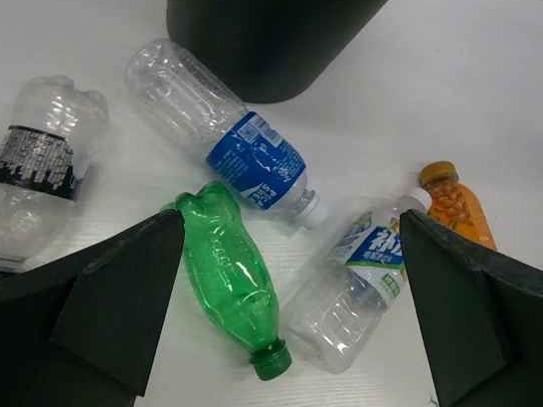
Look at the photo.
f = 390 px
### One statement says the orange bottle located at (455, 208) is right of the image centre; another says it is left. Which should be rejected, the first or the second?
the second

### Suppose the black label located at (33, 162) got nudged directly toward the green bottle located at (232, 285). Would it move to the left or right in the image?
right

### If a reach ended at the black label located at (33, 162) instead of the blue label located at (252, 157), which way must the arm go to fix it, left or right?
right

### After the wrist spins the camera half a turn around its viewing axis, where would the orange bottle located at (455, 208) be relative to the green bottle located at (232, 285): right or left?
left

